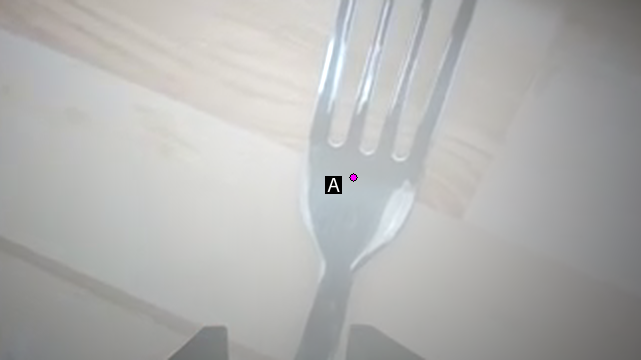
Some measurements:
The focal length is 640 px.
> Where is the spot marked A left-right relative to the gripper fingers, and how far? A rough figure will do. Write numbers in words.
Fifteen millimetres to the right.
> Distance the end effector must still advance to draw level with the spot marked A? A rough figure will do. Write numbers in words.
Thirty millimetres.
